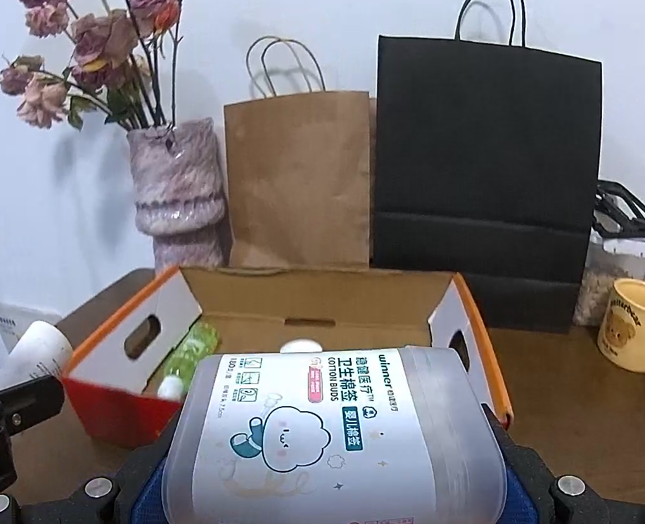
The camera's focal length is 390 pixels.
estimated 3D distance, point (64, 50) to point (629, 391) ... 101.9 cm
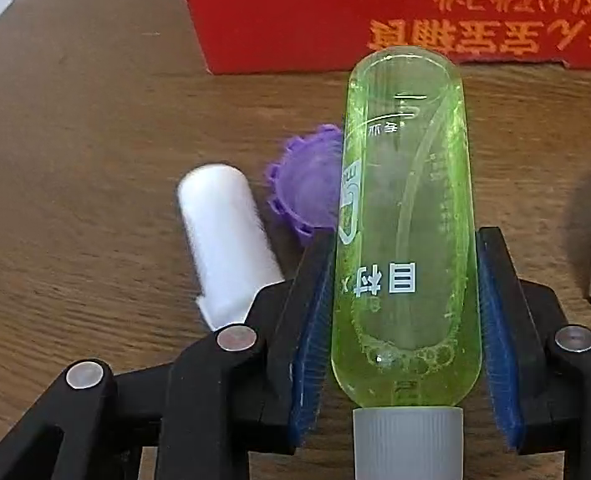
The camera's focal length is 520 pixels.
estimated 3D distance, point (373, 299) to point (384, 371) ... 1.5 cm
